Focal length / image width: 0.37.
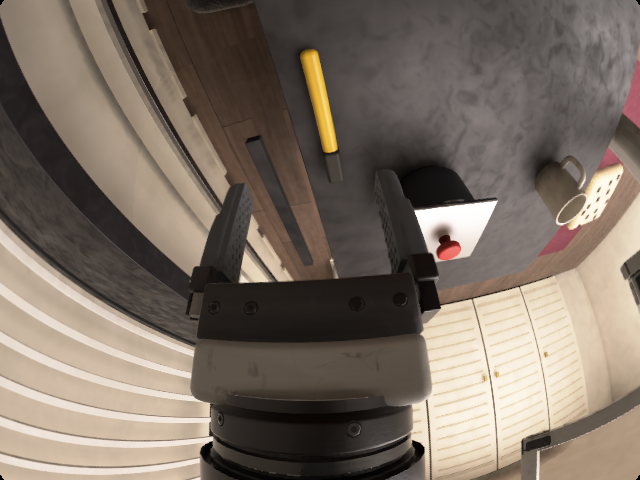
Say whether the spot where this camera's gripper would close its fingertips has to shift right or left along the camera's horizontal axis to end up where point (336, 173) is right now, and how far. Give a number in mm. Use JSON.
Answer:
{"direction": "right", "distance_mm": 26}

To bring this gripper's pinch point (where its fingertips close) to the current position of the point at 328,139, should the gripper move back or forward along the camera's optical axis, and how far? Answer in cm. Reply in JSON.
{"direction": "forward", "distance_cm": 13.7}

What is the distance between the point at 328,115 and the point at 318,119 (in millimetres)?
12

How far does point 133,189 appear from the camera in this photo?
0.704m

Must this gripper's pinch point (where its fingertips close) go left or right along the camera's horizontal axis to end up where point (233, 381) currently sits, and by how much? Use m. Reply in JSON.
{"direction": "left", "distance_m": 0.019}

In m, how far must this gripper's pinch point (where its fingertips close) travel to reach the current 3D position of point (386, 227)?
0.047

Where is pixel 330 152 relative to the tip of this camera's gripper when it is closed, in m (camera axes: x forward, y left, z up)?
(0.152, -0.018, 0.078)

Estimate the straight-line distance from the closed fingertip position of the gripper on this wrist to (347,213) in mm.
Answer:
273

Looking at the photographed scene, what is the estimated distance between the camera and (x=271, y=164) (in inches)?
11.87

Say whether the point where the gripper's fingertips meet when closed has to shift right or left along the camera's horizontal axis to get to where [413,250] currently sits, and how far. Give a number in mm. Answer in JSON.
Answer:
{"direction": "right", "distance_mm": 40}

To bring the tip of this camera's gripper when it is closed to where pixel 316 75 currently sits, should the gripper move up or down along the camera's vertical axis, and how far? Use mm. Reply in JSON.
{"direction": "up", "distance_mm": 136}

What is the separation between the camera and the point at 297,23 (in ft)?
0.544

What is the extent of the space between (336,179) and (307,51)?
16.7 cm

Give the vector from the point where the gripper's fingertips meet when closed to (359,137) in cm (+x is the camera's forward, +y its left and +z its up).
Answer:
(15.3, -5.5, 10.0)

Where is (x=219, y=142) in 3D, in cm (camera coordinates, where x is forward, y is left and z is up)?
(104.5, 49.7, 48.3)

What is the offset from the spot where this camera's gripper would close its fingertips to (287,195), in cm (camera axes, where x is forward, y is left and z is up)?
(123.2, 18.3, 22.8)

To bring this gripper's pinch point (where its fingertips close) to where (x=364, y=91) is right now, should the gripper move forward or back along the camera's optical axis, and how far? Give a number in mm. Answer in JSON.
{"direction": "forward", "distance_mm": 103}

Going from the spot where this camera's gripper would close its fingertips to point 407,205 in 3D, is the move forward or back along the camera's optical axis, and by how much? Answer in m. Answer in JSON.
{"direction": "back", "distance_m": 0.027}

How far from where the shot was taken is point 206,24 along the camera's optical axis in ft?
1.897
